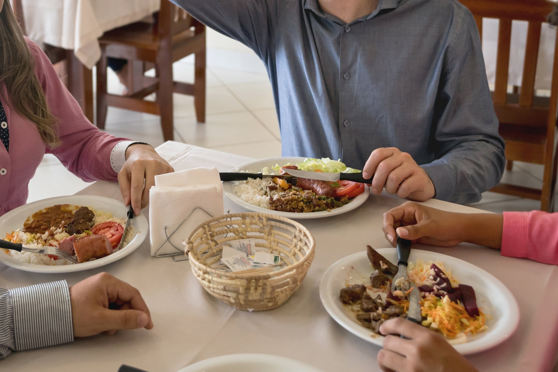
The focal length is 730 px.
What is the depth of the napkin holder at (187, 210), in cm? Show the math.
Edge pixels: (183, 170), (183, 258)
Actual span ≈ 14.9 cm
Span in the image = 258 - 170 = 88 px
Depth = focal length · actual span / span in the image = 730 · 14.9 / 88 = 123.6 cm
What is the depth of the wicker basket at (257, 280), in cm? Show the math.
Edge pixels: (186, 256), (314, 256)
Actual span ≈ 20.3 cm
Span in the image = 314 - 186 = 128 px
Depth = focal length · actual span / span in the image = 730 · 20.3 / 128 = 115.8 cm
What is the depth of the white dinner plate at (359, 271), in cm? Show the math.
Edge pixels: (319, 289), (519, 309)
Actual span ≈ 30.0 cm
Span in the image = √((519 - 319)² + (309 - 289)²) = 201 px
Depth = focal length · actual span / span in the image = 730 · 30.0 / 201 = 109.0 cm
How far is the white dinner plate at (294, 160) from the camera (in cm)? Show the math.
Edge pixels: (233, 169), (369, 192)
Actual span ≈ 27.0 cm
Span in the image = √((369 - 233)² + (192 - 169)²) = 138 px
Depth = focal length · actual span / span in the image = 730 · 27.0 / 138 = 142.8 cm
